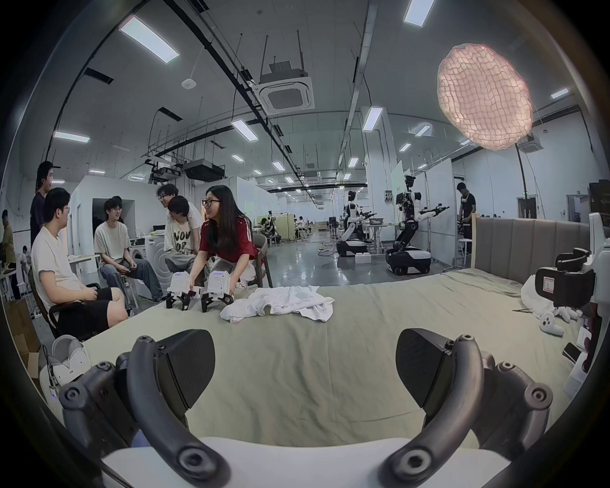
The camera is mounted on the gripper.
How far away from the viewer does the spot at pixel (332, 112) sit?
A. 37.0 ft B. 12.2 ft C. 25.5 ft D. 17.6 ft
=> D
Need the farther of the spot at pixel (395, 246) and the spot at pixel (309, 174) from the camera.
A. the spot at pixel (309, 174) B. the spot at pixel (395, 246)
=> A
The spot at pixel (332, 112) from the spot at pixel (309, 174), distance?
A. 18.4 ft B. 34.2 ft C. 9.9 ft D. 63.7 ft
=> C
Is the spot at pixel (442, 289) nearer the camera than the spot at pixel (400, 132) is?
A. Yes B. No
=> A
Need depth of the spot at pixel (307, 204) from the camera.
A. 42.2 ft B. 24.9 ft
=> B
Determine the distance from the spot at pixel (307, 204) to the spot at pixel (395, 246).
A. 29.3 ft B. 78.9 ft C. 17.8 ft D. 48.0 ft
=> C
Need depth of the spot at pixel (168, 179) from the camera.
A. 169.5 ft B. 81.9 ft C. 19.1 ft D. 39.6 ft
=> C
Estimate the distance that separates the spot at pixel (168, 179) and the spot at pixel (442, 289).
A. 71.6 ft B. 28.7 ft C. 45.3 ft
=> B
